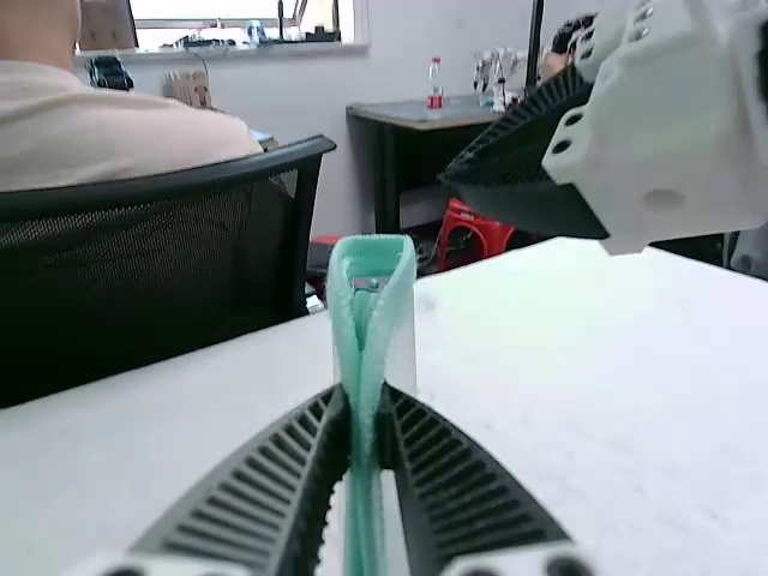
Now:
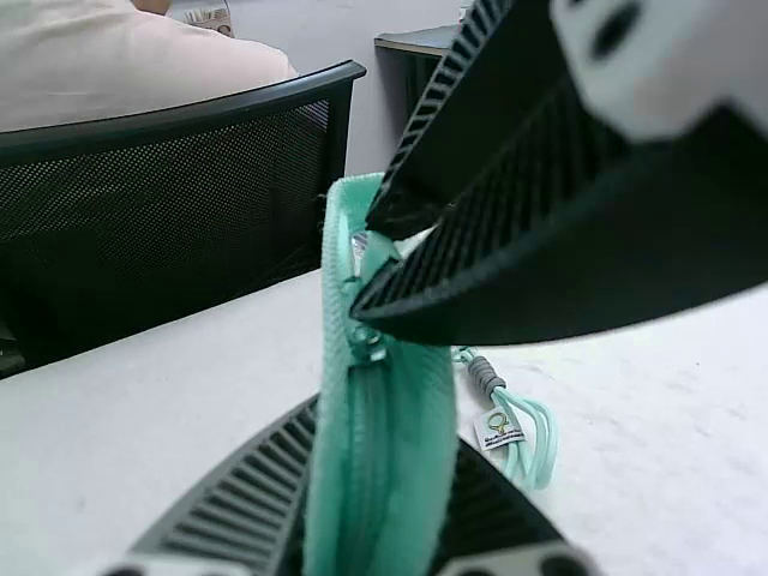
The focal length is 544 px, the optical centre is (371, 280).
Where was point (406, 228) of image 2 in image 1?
moved
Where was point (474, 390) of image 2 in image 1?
hidden
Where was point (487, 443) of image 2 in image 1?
hidden
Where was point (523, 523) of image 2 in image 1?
on the gripper
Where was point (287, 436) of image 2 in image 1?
on the gripper
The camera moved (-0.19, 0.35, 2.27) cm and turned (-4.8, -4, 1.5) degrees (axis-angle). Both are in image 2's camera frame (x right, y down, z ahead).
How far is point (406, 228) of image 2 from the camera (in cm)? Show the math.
In image 1: it moved, so can't triangulate
Depth ≈ 14.3 cm
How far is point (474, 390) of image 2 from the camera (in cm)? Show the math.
In image 1: hidden, so can't triangulate
Depth ≈ 33.5 cm
